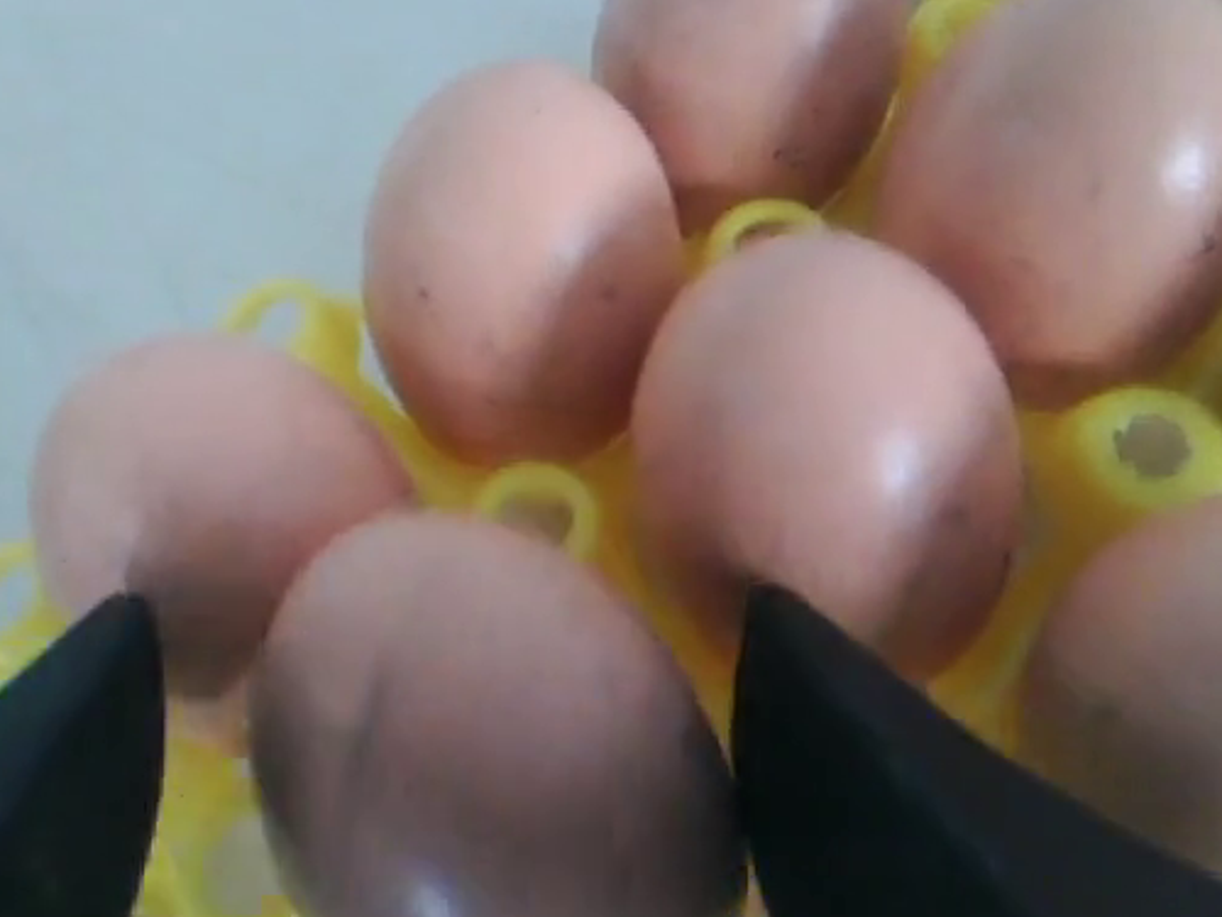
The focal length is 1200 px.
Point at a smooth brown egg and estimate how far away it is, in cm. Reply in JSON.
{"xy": [1061, 162], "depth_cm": 12.9}
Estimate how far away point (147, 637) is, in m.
0.11
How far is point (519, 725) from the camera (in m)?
0.10
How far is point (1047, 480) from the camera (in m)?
0.13
